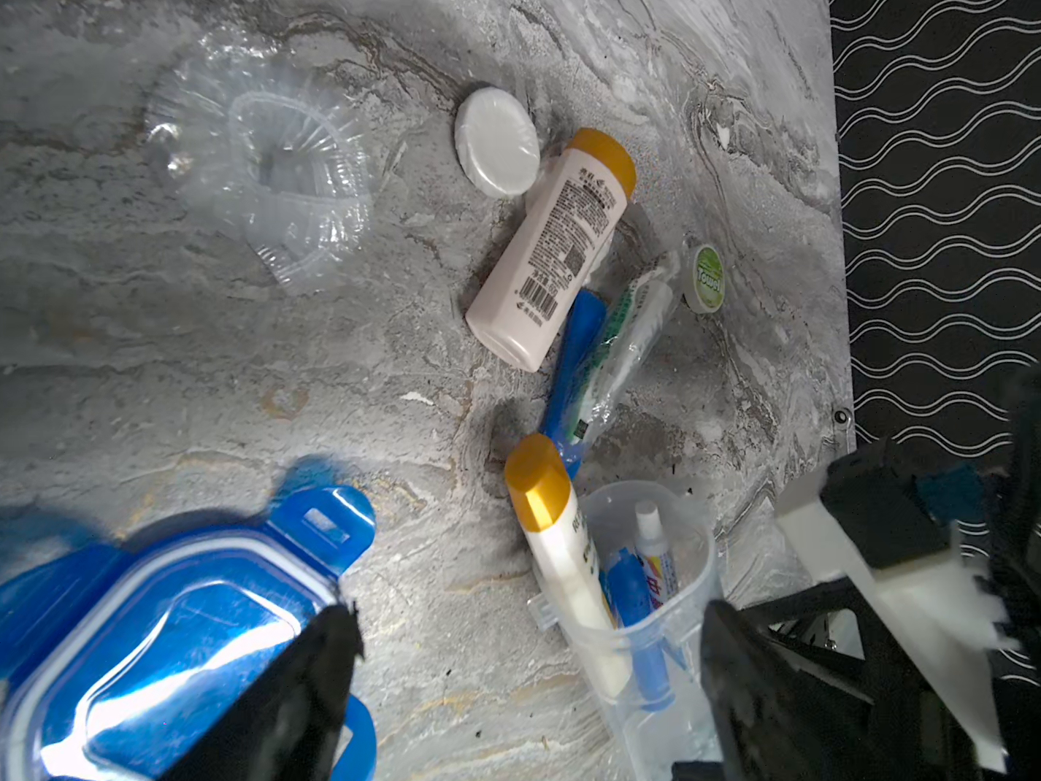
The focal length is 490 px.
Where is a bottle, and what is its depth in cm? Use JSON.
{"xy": [518, 310], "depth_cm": 22.1}
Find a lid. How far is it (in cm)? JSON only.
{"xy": [493, 131], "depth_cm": 22.3}
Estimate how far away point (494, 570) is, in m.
0.224
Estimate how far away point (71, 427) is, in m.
0.132
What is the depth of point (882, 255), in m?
0.592
